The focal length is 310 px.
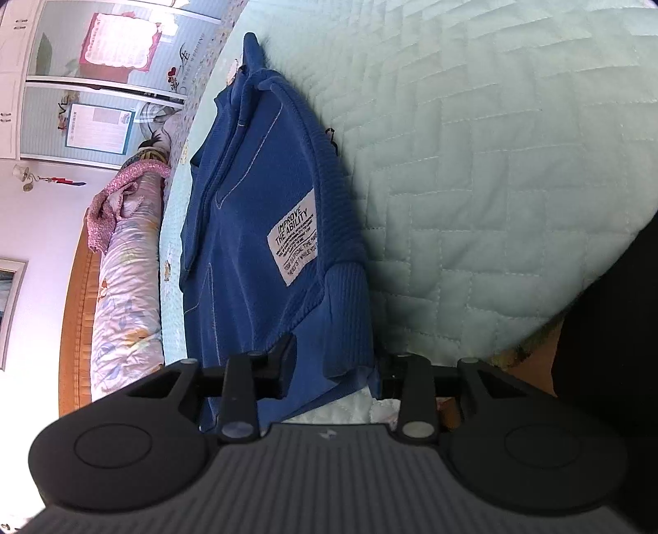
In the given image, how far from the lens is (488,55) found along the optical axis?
9.5 cm

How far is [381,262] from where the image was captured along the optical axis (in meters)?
0.145

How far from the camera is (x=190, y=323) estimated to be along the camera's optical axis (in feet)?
1.446

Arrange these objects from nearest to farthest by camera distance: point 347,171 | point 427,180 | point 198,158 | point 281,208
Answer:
point 427,180
point 347,171
point 281,208
point 198,158

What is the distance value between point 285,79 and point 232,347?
25.8cm

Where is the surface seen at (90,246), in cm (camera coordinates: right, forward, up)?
(-97.2, 96.1, 8.8)

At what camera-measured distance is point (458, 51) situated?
0.354 ft

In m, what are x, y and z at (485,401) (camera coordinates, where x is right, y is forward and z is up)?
(0.038, 0.063, -0.033)

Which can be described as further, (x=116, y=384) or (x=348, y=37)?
(x=116, y=384)

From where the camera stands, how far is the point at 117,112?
5.871 ft

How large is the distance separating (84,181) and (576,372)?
9.119ft

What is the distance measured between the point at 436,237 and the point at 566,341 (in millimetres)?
66

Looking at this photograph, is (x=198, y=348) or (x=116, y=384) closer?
(x=198, y=348)

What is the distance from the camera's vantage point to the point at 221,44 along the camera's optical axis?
0.790m

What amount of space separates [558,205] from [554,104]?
3.8 cm

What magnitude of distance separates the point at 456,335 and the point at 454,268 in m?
0.026

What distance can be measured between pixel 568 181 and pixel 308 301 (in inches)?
5.73

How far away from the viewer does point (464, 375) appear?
7.8 centimetres

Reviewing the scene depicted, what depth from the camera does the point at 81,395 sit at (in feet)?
3.089

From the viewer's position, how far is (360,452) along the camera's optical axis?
0.051 metres

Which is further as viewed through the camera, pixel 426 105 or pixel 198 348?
pixel 198 348

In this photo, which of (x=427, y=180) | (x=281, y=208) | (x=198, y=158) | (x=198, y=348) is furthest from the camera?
(x=198, y=158)

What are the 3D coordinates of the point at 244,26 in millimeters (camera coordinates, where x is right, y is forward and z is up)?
(-202, 531, 564)
